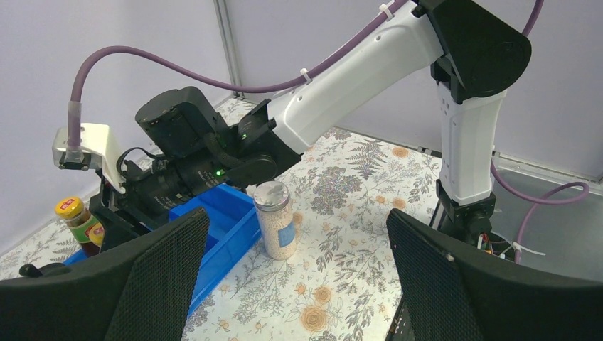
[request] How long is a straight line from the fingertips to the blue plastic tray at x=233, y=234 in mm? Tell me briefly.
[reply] The blue plastic tray is 393 millimetres away.
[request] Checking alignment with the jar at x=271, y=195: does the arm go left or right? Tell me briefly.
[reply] Confirmed: left.
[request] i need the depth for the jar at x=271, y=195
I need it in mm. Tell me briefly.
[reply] Estimated at 484 millimetres.
